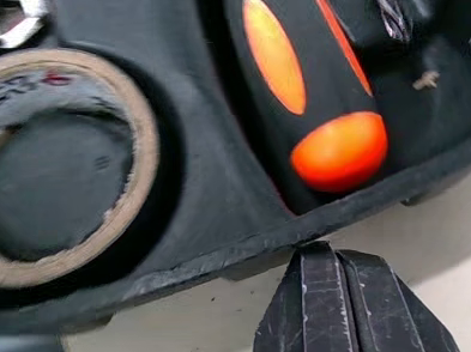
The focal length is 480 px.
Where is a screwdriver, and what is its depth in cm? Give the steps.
Pixel: (311, 90)
Edges: (248, 89), (354, 53)
Apparent size = sqrt((354 - 248)**2 + (89 - 53)**2) = 112 px
True size ~ 2.5 cm
Distance from the camera = focal length * true size / apparent size = 480 * 2.5 / 112 = 10.7 cm
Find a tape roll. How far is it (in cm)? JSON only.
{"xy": [20, 86], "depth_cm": 10.8}
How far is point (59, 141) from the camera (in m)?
0.112
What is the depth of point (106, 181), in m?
0.108
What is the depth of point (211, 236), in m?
0.099
